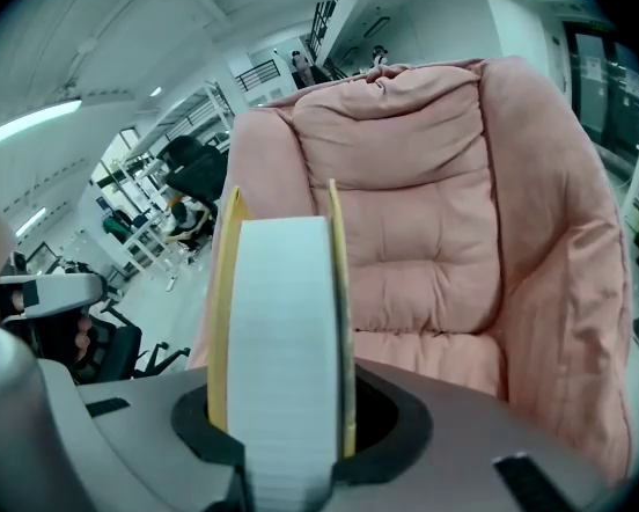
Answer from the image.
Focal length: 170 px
Input: Which is at a greater distance from the camera, the spot at (449,163) or the spot at (306,121)?
Output: It's the spot at (306,121).
Input: In this picture, how far from the camera is the spot at (456,352)? No need to be exact.
Output: It's 26 cm away.
Input: Looking at this photo, is the spot at (208,249) or the spot at (406,207) farther from where the picture was taken?
Output: Probably the spot at (208,249).
Input: Let me know the depth of the spot at (427,297). No need to be exact.
Output: I'd say 30 cm.
Input: camera to the spot at (289,198) distance pls
No need to be exact.
Output: Around 31 cm.
